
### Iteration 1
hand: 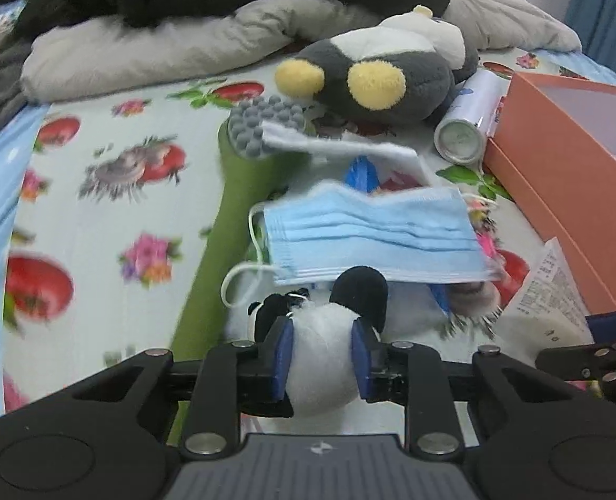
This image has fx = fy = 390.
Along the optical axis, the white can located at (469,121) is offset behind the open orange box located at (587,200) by 10.3 centimetres.
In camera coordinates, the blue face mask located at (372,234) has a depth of 26.4 centimetres.
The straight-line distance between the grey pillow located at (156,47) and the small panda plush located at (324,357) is 55.8 centimetres.

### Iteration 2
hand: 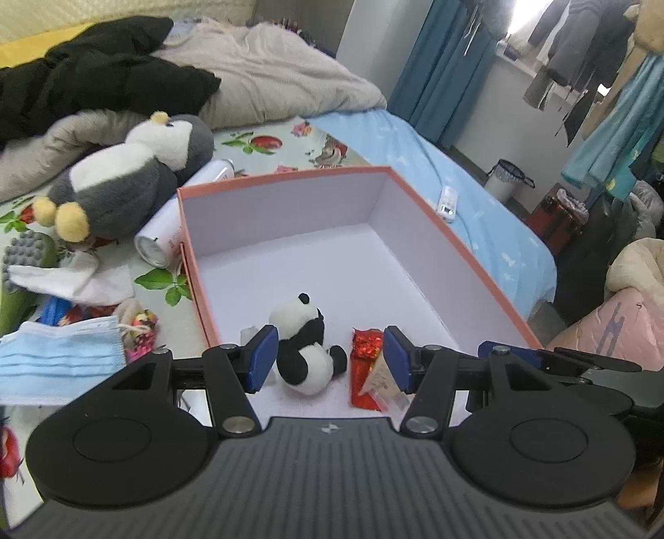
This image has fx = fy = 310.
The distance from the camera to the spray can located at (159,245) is 33.9 centimetres.
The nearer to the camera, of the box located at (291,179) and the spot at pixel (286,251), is the box located at (291,179).
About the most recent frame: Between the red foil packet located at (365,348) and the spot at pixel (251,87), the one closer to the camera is the red foil packet located at (365,348).
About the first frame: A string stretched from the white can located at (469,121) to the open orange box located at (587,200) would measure 15.8 centimetres.
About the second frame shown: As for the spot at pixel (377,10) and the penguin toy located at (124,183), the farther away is the spot at pixel (377,10).
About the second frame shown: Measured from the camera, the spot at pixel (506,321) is 32.8 centimetres away.
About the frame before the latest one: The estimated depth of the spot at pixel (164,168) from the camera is 38.9 centimetres.
